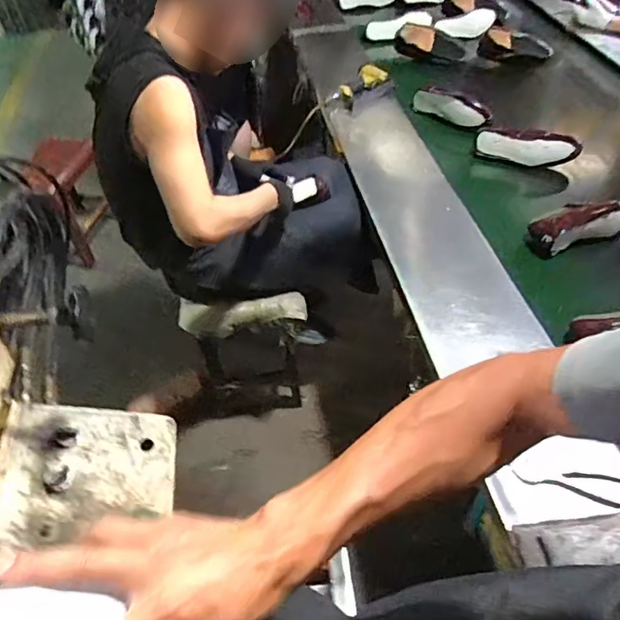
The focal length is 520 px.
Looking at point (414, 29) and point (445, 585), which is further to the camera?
point (414, 29)

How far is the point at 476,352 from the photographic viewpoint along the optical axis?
0.972 m

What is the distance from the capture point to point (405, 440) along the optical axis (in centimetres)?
39.7

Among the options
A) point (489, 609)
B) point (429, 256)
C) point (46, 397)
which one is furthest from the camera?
point (429, 256)

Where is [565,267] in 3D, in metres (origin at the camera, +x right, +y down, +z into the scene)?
(0.584, -0.098, 1.177)

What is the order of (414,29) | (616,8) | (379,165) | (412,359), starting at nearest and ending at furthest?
(379,165), (412,359), (414,29), (616,8)

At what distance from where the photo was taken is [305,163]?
136.0cm

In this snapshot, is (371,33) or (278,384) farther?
(371,33)

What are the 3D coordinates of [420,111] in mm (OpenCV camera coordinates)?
(352, -630, 1641)

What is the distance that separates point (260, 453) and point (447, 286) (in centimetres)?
83.0

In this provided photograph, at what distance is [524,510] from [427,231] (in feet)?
2.094

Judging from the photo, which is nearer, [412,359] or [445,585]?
[445,585]

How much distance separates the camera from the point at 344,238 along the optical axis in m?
1.346

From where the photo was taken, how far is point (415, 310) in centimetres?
100.7

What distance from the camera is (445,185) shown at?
1.351 meters

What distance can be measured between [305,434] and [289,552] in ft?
4.181

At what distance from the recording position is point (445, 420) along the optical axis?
1.301 ft

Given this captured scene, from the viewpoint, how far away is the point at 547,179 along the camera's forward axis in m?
1.370

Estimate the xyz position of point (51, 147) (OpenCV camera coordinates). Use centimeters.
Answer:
(-106.7, -66.9, 213.6)

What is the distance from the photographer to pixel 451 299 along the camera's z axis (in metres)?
1.039

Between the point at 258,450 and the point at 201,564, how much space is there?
4.173 ft

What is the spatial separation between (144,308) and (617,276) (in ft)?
6.221

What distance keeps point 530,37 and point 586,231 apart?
1162 millimetres
